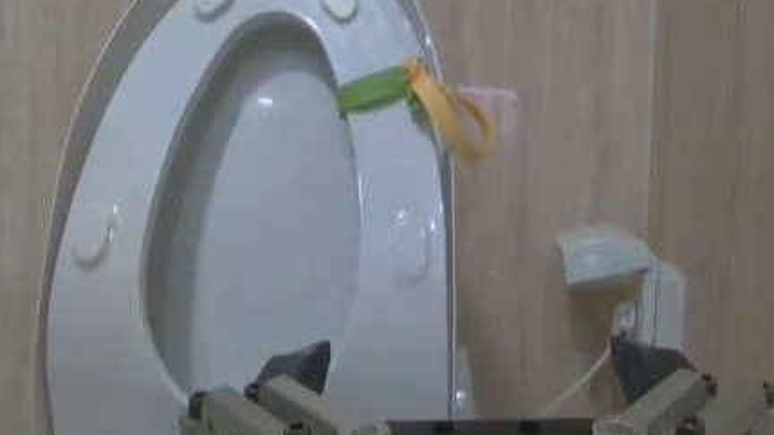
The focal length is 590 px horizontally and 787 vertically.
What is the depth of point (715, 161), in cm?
66.4
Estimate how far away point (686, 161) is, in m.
0.743
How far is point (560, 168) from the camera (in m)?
0.847
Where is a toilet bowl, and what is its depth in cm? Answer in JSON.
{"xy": [235, 224], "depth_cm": 60.3}
